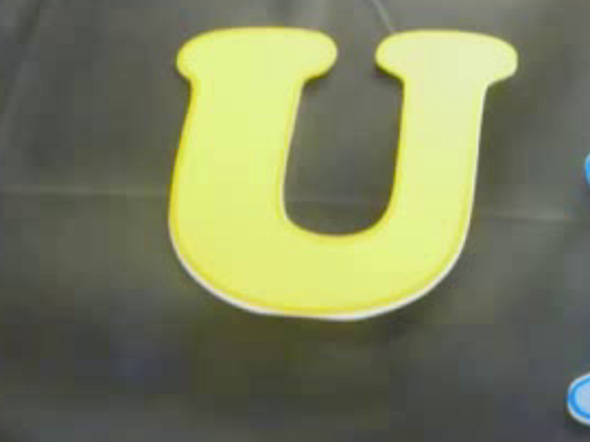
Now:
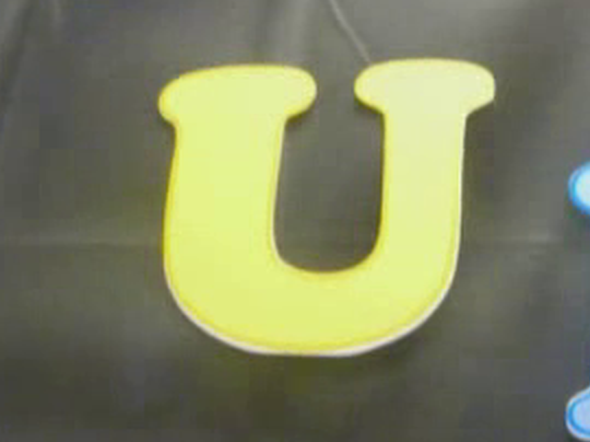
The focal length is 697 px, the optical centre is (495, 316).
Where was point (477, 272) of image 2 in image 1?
[487, 246]
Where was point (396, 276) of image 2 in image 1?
[405, 243]
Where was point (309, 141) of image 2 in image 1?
[325, 104]
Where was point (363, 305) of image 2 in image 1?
[369, 270]
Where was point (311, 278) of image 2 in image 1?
[318, 241]
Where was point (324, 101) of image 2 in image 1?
[343, 66]
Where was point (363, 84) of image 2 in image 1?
[385, 51]
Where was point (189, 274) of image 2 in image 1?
[194, 231]
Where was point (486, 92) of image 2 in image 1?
[507, 67]
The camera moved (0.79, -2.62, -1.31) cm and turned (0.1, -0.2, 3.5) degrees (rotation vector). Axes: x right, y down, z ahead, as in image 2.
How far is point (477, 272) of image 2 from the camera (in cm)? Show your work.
Same point in image 1: (487, 246)
Lens distortion: too large to triangulate
Depth ≈ 68.9 cm
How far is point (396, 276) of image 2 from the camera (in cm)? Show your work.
Same point in image 1: (405, 243)
Lens distortion: too large to triangulate
Depth ≈ 67.1 cm
